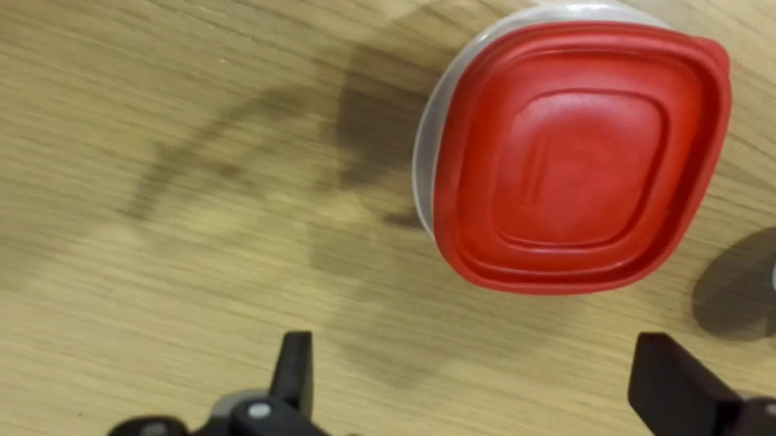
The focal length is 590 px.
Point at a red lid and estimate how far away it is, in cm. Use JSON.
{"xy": [586, 123], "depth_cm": 22.0}
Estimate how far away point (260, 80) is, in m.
0.289
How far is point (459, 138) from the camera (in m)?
0.220
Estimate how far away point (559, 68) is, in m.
0.208
